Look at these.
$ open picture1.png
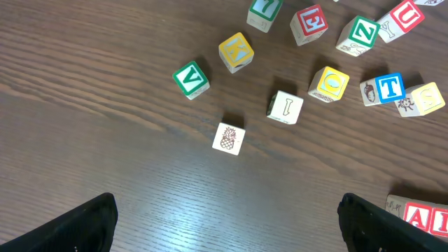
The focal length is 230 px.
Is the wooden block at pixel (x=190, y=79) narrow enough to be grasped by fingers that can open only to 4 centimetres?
yes
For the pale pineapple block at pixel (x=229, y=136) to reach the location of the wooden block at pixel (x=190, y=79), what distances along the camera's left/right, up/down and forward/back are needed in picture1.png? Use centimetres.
4.3 centimetres to the left / 6.4 centimetres up / 0.1 centimetres forward
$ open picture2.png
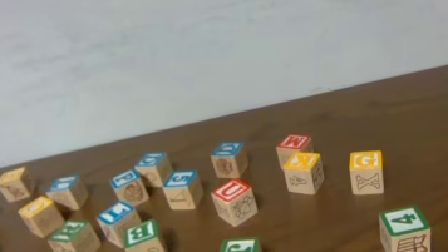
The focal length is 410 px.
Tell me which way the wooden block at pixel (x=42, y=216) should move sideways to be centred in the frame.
right
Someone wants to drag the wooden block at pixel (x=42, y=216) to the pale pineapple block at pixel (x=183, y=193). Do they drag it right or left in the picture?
right
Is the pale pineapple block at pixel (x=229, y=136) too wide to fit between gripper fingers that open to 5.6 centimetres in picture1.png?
no
